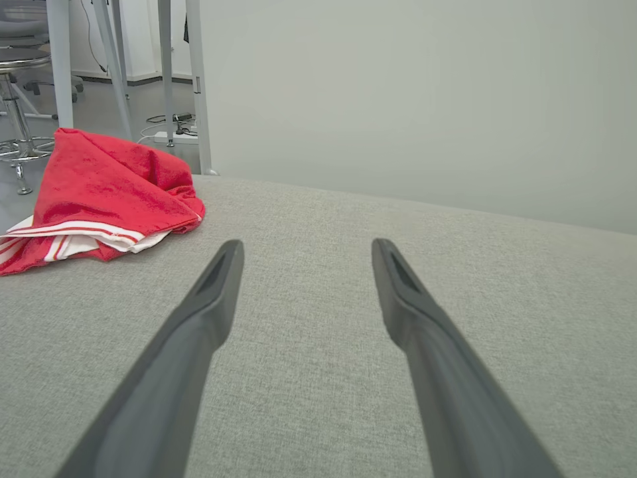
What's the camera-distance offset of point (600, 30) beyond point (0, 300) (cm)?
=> 25.3 centimeters
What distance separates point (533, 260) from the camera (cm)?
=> 36.0 centimeters
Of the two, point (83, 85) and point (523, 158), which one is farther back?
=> point (83, 85)
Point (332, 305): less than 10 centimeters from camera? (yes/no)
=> no
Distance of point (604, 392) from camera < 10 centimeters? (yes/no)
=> no
